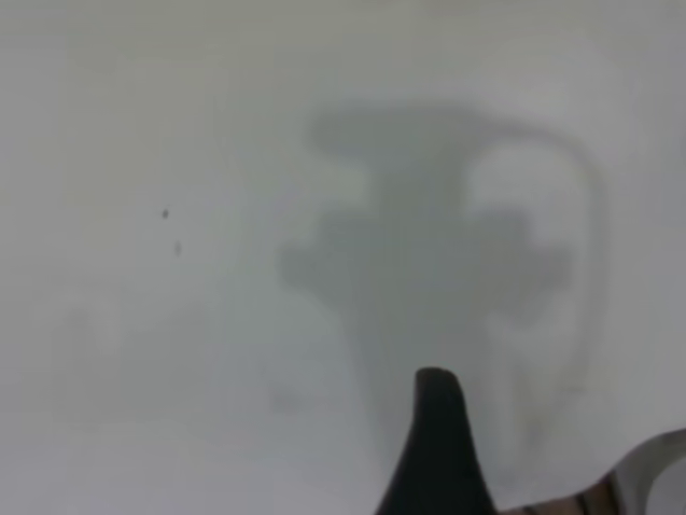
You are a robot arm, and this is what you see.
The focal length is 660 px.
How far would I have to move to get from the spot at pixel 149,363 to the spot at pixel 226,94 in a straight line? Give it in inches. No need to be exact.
approximately 7 inches

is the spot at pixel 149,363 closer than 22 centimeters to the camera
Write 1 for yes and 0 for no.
0

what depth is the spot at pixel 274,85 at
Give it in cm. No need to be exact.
approximately 39 centimeters

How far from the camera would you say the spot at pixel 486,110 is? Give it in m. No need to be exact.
approximately 0.37 meters

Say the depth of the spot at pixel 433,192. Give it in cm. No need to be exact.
approximately 38 centimeters

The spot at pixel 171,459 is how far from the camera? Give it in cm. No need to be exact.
approximately 44 centimeters

